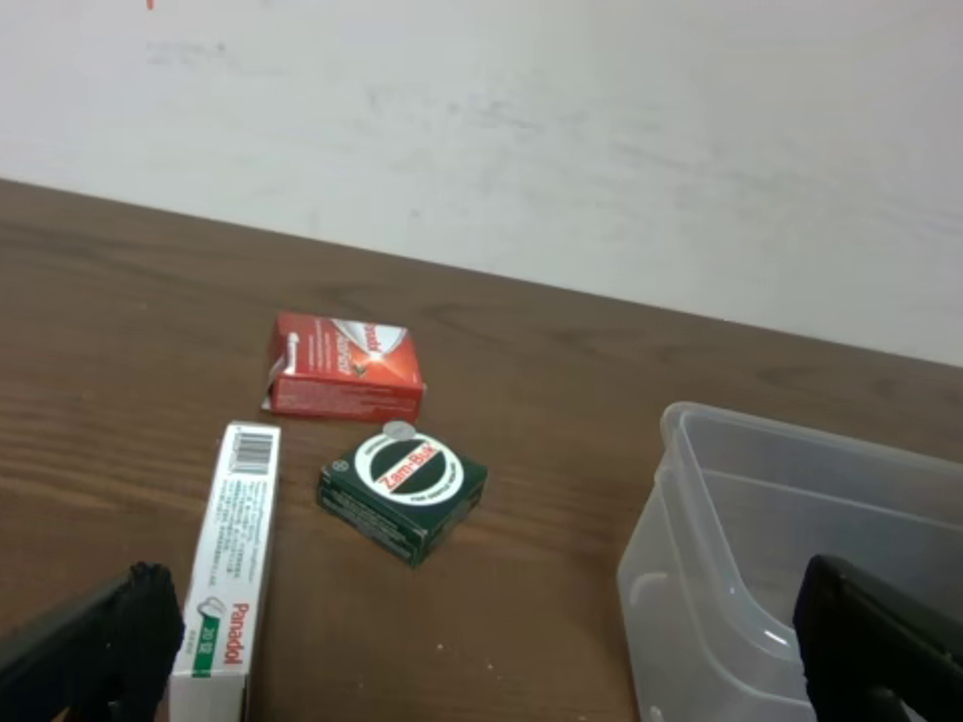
Moving the white Panadol box seen at column 229, row 570 away from the photo's centre by pulling: which side is the puller on, left or right?

left

Starting from the centre of the picture, which direction leads away from the white Panadol box seen at column 229, row 570, right or left?

right

